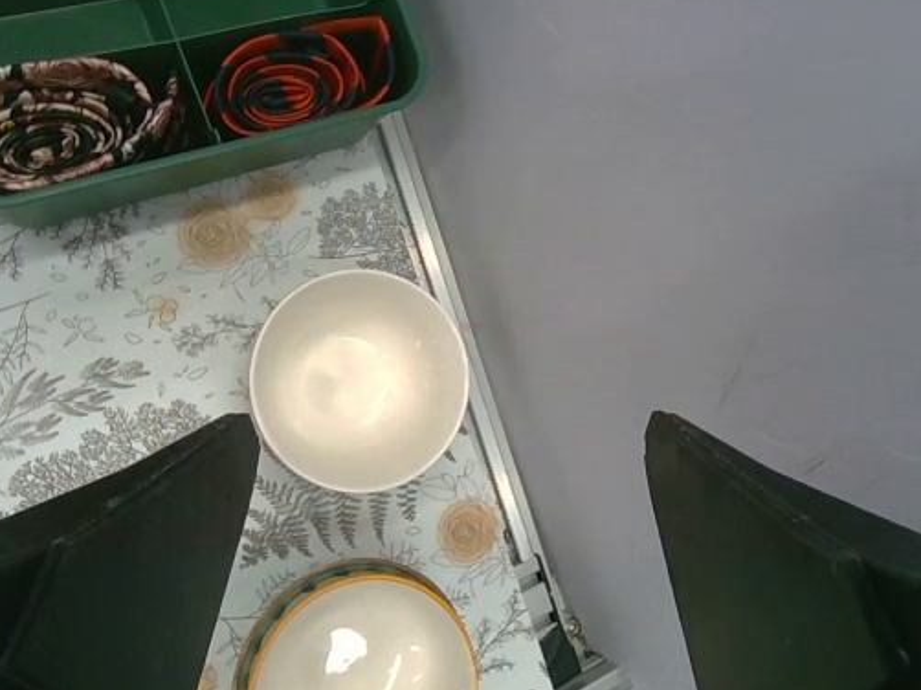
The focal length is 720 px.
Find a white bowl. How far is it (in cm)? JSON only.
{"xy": [358, 360], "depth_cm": 43.7}
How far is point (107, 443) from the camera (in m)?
0.38
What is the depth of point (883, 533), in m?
0.08
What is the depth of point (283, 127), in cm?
38.3
